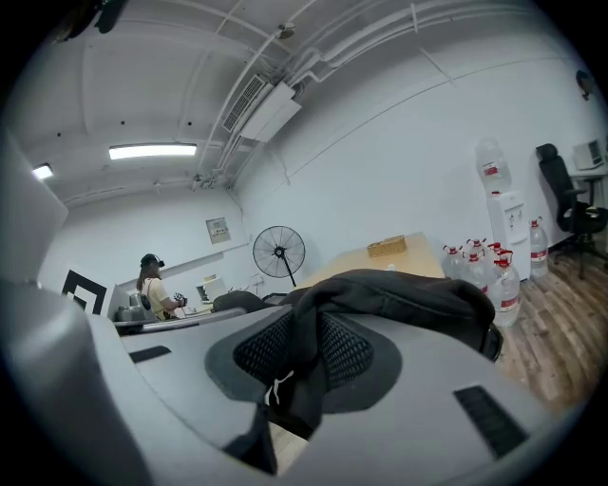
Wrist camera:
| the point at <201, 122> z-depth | 1.9 m. |
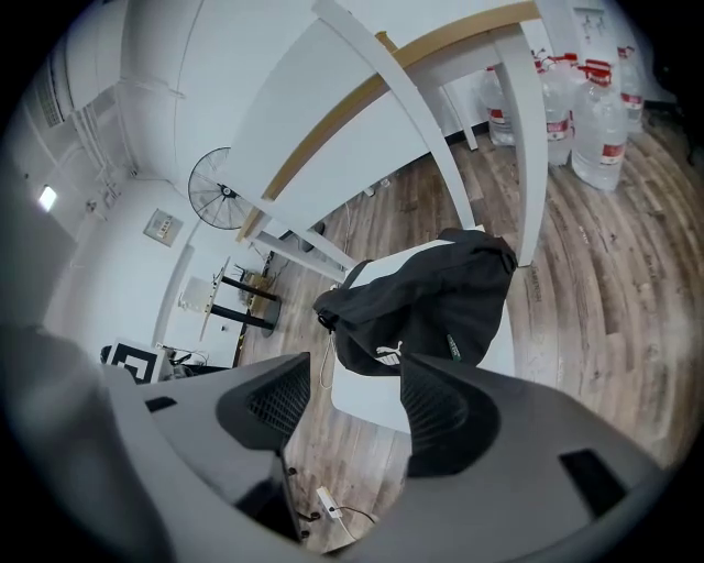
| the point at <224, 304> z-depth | 2.6 m. |
